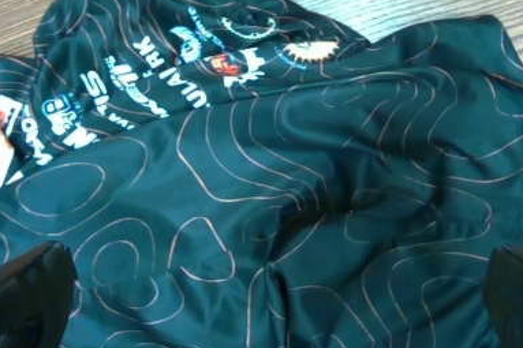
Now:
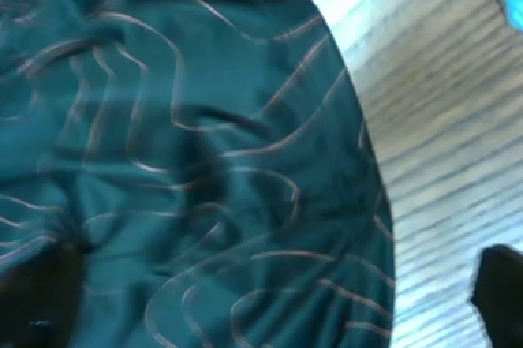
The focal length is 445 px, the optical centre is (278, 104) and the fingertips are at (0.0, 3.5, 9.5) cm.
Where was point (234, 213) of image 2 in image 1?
[444, 218]
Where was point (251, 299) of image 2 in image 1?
[441, 281]
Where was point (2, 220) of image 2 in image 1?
[279, 172]
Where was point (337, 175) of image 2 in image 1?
[521, 212]
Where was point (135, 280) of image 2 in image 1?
[381, 240]
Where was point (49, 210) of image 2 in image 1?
[320, 176]
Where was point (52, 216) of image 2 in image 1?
[320, 180]
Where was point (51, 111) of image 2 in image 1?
[360, 110]
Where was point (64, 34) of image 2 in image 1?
[391, 67]
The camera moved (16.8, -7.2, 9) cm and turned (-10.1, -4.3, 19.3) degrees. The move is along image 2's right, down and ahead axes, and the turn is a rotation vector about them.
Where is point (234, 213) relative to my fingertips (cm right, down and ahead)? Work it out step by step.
In image 1: (444, 218)
Lens distortion: small
Corrected for the turn = (444, 218) rotated by (10.1, 4.3, -19.3) degrees = (495, 74)
Shift in x = 495 − 234 = 261 px
Pixels from centre = 495 − 278 = 217 px
Depth = (focal length × move right − pixels from centre × move ahead) ÷ shift = (445 × 16.8 − 217 × 9) ÷ 261 = (7476 − 1953) ÷ 261 = 5523 ÷ 261 = 21.2 cm
Right of the camera = (x − centre x) × depth ÷ focal length = (234 − 278) × 21.2 ÷ 445 = -2.1 cm
Down from the camera = (y − centre y) × depth ÷ focal length = (213 − 104) × 21.2 ÷ 445 = 5.2 cm
Offset = (right, down, depth) − fingertips = (-2.1, 5.2, 21.2) − (0.0, 3.5, 9.5) = (-2.1, 1.7, 11.7) cm
Between the fingers? no
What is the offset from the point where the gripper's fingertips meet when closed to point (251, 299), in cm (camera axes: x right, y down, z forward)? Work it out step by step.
In image 1: (441, 281)
Lens distortion: small
Corrected for the turn = (441, 281) rotated by (10.1, 4.3, -19.3) degrees = (508, 134)
Shift in x = 508 − 251 = 257 px
Pixels from centre = 508 − 278 = 230 px
Depth = (focal length × move right − pixels from centre × move ahead) ÷ shift = (445 × 16.8 − 230 × 9) ÷ 257 = (7476 − 2070) ÷ 257 = 5406 ÷ 257 = 21.0 cm
Right of the camera = (x − centre x) × depth ÷ focal length = (251 − 278) × 21.0 ÷ 445 = -1.3 cm
Down from the camera = (y − centre y) × depth ÷ focal length = (299 − 104) × 21.0 ÷ 445 = 9.2 cm
Offset = (right, down, depth) − fingertips = (-1.3, 9.2, 21.0) − (0.0, 3.5, 9.5) = (-1.3, 5.7, 11.5) cm
Between the fingers? no
